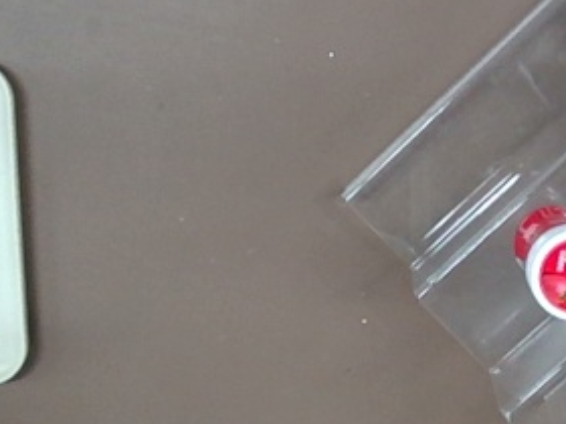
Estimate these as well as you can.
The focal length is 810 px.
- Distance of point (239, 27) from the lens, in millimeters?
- Maybe 603 millimeters.
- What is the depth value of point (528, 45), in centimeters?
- Close to 56.3 centimeters.
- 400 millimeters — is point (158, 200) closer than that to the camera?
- no
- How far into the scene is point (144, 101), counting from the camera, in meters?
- Looks like 0.628 meters.
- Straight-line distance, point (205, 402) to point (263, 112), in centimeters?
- Around 24.0 centimeters.
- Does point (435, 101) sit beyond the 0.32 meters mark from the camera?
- yes
